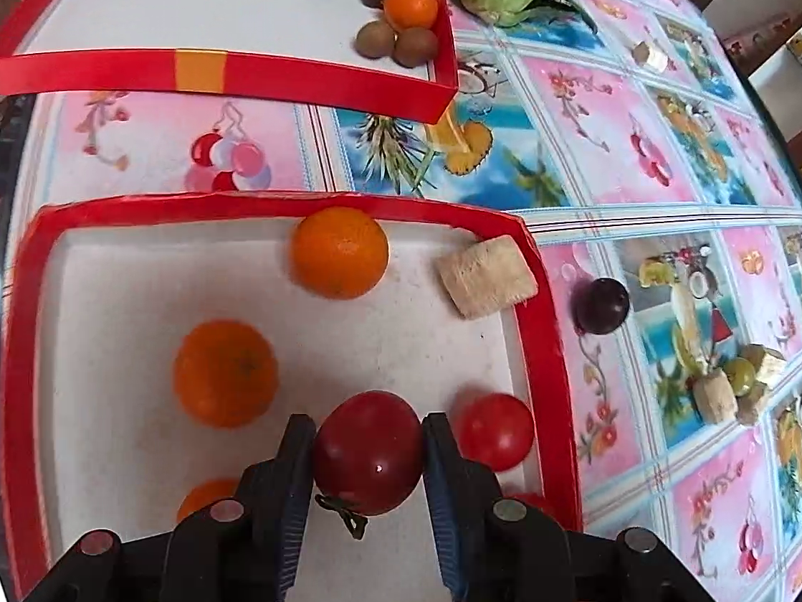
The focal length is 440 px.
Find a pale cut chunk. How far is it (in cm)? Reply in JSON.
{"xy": [486, 277], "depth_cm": 16.3}
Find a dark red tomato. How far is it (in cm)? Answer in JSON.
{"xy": [494, 429], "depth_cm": 15.1}
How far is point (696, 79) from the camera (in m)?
0.349
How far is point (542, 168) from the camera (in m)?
0.233
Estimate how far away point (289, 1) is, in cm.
22.6
